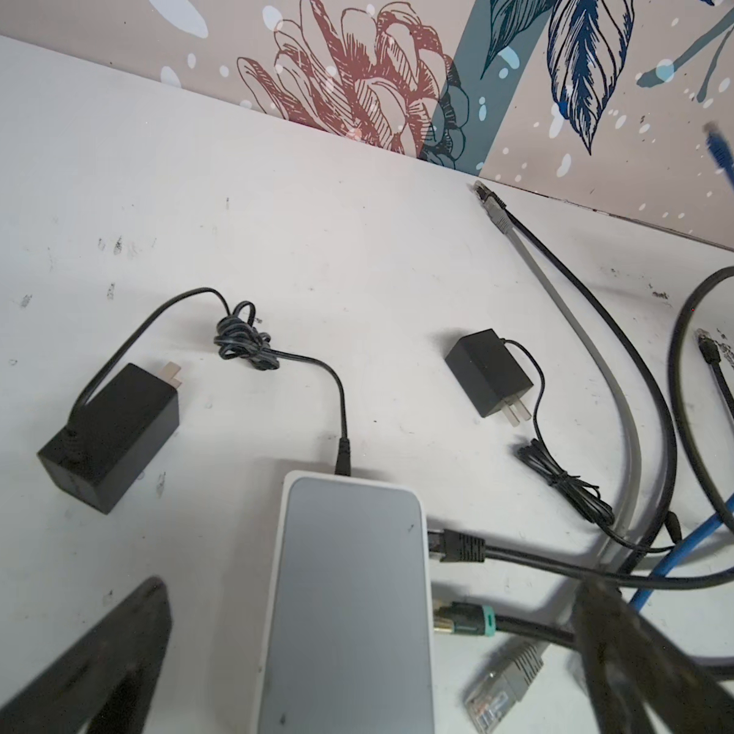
Of the black adapter or the power lead, which one would someone be wrong to call the one on the left in this photo? -> the power lead
Suppose a tracker confused the two and placed the power lead at the grey plug at 501,682's location. In the image, is its error toward the right or left? -> right
If this picture were rotated 90 degrees clockwise, which of the grey plug at 501,682 or the power lead would be further left? -> the grey plug
Where would you grab the black adapter, its left or right side, to pull it in toward the middle of the image? -> right
